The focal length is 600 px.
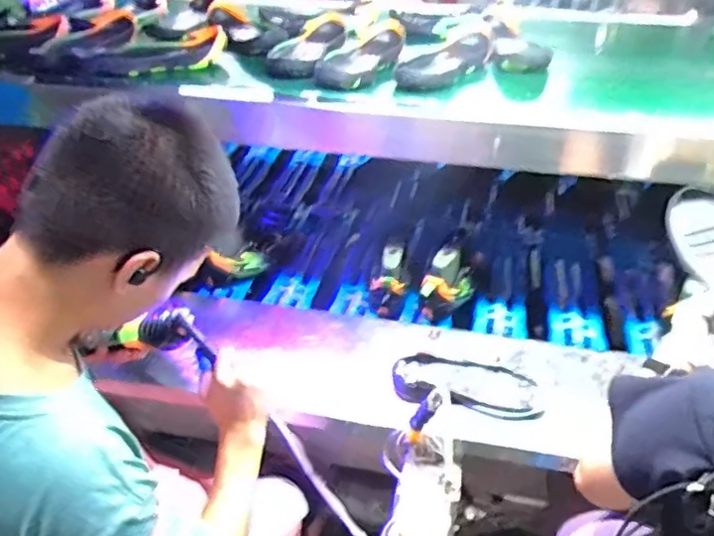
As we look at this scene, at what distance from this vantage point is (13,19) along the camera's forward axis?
120.5 centimetres

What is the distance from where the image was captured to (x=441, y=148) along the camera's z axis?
1.673m

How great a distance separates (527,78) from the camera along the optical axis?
3.565 feet

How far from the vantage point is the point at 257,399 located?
0.765 m

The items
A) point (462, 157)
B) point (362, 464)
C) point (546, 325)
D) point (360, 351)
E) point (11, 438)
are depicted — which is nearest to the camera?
point (11, 438)

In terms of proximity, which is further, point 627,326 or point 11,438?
point 627,326

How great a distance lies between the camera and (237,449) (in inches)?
28.55

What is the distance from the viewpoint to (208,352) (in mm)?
776

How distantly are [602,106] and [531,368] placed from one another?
0.739 m

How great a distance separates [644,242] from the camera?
54.88 inches

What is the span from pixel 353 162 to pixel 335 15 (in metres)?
0.576

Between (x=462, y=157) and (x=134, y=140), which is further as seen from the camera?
(x=462, y=157)

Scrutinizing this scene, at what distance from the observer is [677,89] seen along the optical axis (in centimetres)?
138.8

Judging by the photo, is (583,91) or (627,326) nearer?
(627,326)

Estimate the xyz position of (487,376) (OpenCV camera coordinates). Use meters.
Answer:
(0.208, 0.173, 0.954)

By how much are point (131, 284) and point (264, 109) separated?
760 millimetres

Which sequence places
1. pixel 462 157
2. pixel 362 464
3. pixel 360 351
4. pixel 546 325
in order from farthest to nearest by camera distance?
pixel 462 157 → pixel 362 464 → pixel 546 325 → pixel 360 351

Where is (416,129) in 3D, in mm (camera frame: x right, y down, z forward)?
(159, -372, 1606)

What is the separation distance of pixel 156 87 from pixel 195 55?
0.356 ft

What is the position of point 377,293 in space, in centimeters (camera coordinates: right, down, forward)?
(4.1, 5.2, 121.7)

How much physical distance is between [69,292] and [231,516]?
32.6 centimetres

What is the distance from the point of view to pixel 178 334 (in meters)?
0.831

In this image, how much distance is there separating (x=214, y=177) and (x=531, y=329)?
0.768m
